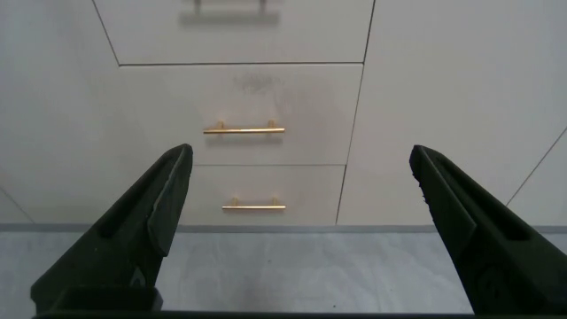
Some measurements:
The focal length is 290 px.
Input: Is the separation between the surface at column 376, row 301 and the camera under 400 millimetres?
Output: nope
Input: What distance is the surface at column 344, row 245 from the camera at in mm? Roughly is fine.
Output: about 828 millimetres
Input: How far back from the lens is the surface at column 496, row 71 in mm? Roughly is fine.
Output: about 463 millimetres
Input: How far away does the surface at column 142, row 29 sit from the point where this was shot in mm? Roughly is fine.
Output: about 432 millimetres
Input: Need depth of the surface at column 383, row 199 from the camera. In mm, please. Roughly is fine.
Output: about 686 millimetres
